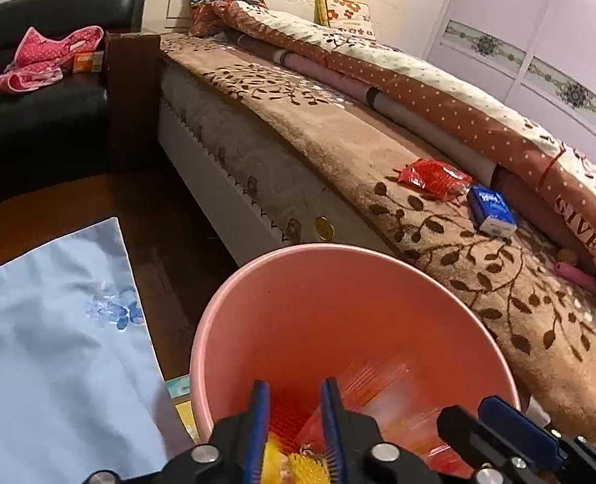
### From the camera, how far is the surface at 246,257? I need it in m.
around 0.771m

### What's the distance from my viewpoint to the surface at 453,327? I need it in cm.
around 25.6cm

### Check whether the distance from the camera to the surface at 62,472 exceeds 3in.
yes

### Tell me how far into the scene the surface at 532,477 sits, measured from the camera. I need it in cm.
around 7.6cm

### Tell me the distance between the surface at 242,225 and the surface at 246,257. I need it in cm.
around 7.5cm

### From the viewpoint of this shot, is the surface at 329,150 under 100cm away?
yes

